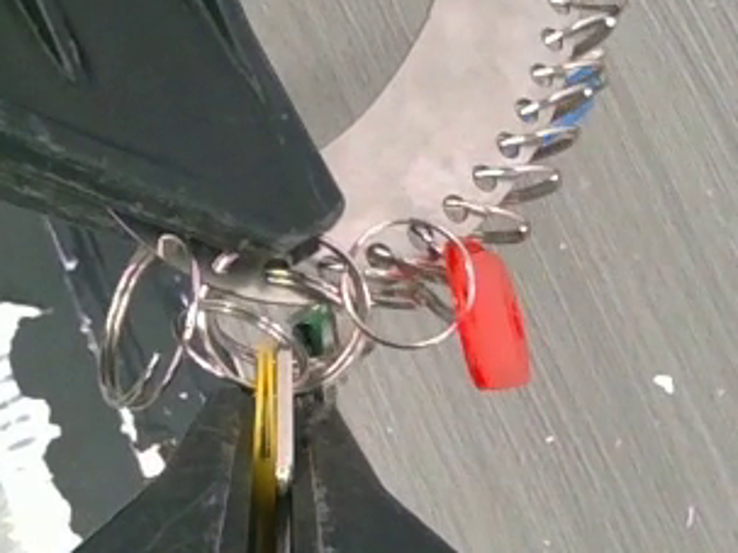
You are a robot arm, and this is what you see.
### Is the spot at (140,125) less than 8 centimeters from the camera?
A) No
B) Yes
A

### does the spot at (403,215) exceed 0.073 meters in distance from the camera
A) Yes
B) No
A

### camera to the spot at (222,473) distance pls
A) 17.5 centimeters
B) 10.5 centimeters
B

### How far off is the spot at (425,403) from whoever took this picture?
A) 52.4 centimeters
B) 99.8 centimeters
A

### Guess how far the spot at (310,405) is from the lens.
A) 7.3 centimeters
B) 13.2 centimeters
B

